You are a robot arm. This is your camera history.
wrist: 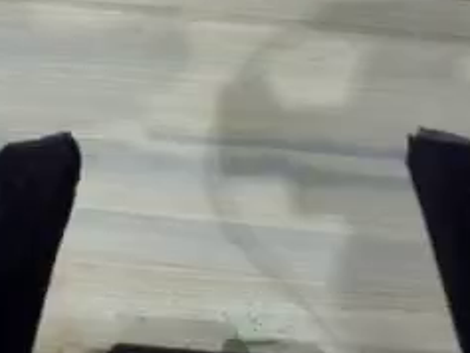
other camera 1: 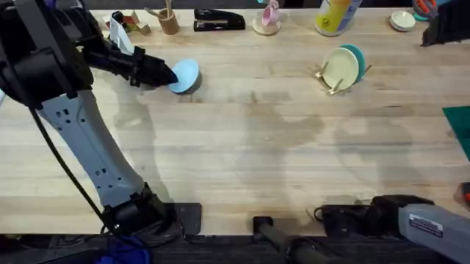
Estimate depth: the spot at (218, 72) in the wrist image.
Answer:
~51.7 cm
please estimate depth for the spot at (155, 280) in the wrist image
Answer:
~54.5 cm
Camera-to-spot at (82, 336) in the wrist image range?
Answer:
~55.4 cm
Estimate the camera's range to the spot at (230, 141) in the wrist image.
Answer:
~52.6 cm
